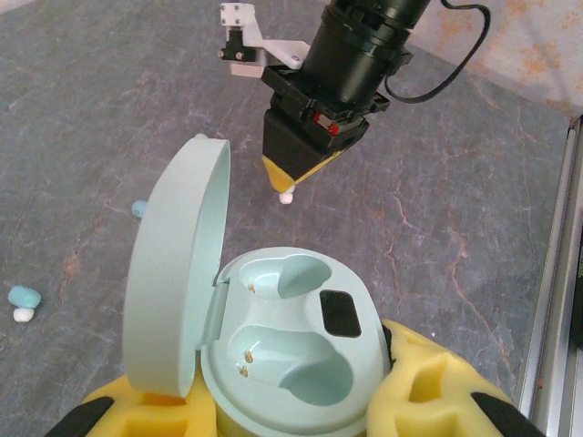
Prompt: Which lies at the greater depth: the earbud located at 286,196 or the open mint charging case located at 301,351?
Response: The earbud.

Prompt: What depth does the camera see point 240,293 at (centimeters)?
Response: 8.7 cm.

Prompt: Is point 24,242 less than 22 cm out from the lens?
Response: No.

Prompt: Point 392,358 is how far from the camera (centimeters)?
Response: 7.3 cm.

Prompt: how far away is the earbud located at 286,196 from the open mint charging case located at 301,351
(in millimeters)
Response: 255 mm.

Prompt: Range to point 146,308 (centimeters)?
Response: 5.6 cm.

